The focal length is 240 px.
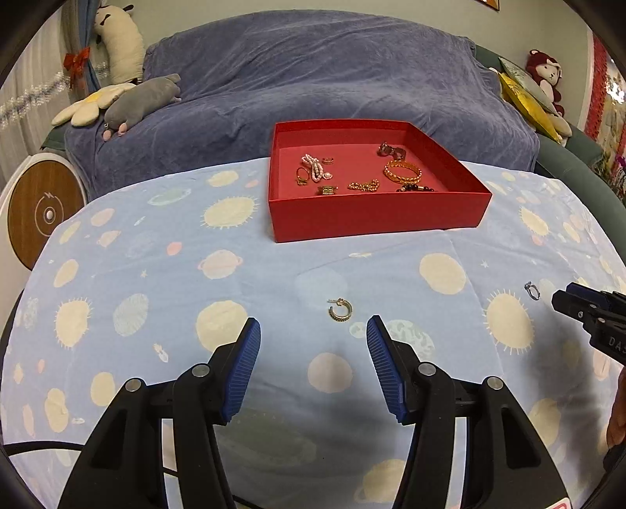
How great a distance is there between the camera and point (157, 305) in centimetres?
18.6

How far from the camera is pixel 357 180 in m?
0.31

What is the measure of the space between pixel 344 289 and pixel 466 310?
0.368 feet

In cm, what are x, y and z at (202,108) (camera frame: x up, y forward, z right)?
(57.4, 69.4, -41.7)

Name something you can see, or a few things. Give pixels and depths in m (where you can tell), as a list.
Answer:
- gold hoop earring [340, 309]
- spotted cloth [156, 274]: 0.210 m
- red tray [375, 213]: 0.220 m

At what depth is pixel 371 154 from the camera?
0.37 meters

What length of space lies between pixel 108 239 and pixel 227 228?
19.6 centimetres

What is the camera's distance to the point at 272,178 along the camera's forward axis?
23.5 centimetres

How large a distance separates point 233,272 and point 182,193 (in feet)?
0.62

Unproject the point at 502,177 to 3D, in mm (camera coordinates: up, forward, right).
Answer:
(171, 355, 377)

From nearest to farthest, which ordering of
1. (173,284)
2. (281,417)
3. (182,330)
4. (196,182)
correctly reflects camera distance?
1. (281,417)
2. (182,330)
3. (173,284)
4. (196,182)

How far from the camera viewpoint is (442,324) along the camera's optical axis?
173 mm

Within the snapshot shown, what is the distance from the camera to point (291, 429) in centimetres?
12.6

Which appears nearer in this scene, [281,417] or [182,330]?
[281,417]

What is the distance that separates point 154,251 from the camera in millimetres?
231

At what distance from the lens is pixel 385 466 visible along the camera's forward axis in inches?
4.19

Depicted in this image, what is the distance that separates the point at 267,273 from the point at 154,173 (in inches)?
33.69

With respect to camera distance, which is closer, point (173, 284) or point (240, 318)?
point (240, 318)
